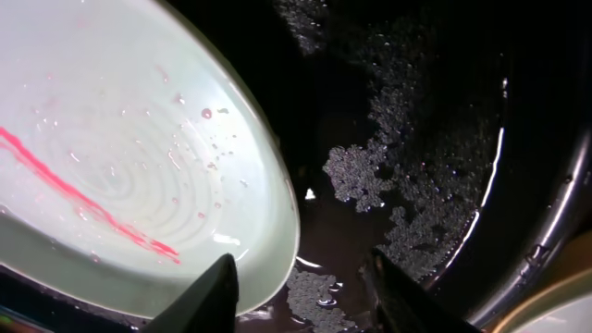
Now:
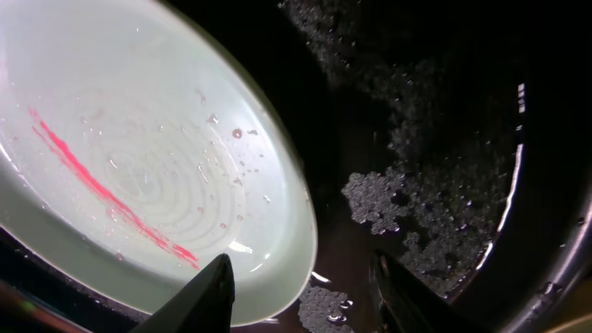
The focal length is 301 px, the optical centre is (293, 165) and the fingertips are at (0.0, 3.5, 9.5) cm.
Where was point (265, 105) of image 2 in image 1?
[235, 80]
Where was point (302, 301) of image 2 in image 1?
[290, 287]
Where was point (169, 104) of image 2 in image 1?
[128, 84]
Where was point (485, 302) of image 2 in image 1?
[474, 272]
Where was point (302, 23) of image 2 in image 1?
out of view
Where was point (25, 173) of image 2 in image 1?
out of view
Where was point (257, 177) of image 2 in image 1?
[232, 160]
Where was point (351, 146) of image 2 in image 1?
[329, 118]
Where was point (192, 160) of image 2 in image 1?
[161, 147]
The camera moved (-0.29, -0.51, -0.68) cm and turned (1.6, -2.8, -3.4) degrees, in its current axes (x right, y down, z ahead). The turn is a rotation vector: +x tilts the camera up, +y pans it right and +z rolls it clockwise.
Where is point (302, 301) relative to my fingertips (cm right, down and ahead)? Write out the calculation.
Same point in image 1: (290, 287)
Lens distortion: small
Without the rotation = (290, 287) rotated by (-1.6, 2.8, 3.4) degrees = (297, 297)
Shift in x = 297 - 302 = -5 px, too small to triangulate
Estimated depth ~ 16.9 cm
Right of the camera = (x - centre x) * depth / focal length = (302 - 293) * 16.9 / 301 = 0.5 cm
Down from the camera = (y - centre y) * depth / focal length = (301 - 165) * 16.9 / 301 = 7.6 cm
From the fingertips = (right, down, depth) - fingertips = (0.5, 7.6, 16.9) - (0.0, 3.5, 9.5) = (0.5, 4.1, 7.4) cm
If I closed now, would that point be between the fingertips? no
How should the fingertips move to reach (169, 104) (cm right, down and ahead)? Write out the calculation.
Same point in image 1: (128, 84)
Lens distortion: small, but the shift is too small to rely on once the turn is undone
Estimated depth ~ 11.3 cm
Right of the camera = (x - centre x) * depth / focal length = (169 - 293) * 11.3 / 301 = -4.7 cm
Down from the camera = (y - centre y) * depth / focal length = (104 - 165) * 11.3 / 301 = -2.3 cm
From the fingertips = (right, down, depth) - fingertips = (-4.7, -2.3, 11.3) - (0.0, 3.5, 9.5) = (-4.7, -5.8, 1.8) cm
If I closed now, would that point be between the fingertips? no
